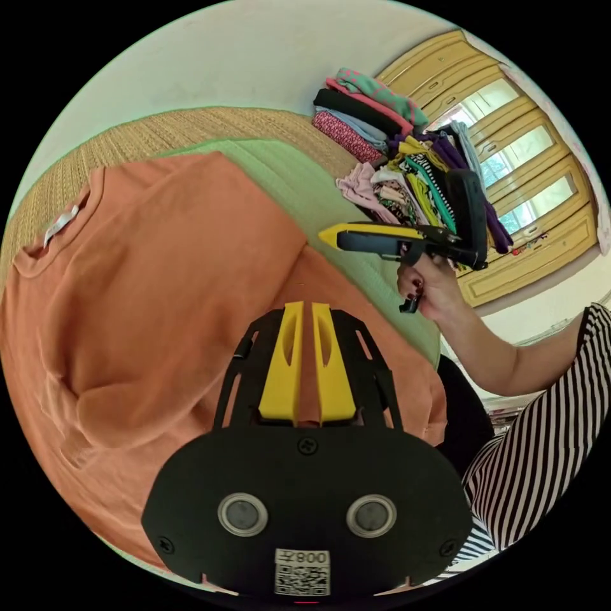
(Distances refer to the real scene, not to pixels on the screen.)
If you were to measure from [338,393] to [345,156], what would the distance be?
117.3 cm

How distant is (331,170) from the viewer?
1.988 ft

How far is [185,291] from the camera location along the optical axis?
0.697 feet

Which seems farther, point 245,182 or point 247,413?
point 245,182

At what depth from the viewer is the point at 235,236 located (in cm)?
26.9

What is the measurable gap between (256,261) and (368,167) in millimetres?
821

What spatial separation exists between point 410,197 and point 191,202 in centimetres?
67.8

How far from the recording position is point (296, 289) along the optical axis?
11.56 inches

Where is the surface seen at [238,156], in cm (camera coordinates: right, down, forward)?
(-18.4, -41.7, 35.3)

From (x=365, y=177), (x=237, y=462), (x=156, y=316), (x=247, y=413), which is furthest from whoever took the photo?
(x=365, y=177)

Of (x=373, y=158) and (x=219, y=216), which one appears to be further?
(x=373, y=158)

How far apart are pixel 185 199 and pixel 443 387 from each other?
0.795 meters

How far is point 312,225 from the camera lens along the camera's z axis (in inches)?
15.70

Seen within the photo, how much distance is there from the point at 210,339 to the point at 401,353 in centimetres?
39.4

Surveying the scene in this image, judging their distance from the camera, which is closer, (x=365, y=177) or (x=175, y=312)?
(x=175, y=312)

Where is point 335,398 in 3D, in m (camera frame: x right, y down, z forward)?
(0.011, 0.036, 0.068)

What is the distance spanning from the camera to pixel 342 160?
72.5 cm

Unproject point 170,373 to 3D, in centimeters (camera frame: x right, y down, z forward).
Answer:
(-17.3, 7.8, 17.9)

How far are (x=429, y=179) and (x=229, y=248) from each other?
2.286 ft

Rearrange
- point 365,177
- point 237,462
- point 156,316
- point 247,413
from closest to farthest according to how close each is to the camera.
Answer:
point 237,462
point 247,413
point 156,316
point 365,177

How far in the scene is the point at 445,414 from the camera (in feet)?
1.313

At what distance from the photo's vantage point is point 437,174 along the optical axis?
1.362ft

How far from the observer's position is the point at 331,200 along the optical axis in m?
0.487
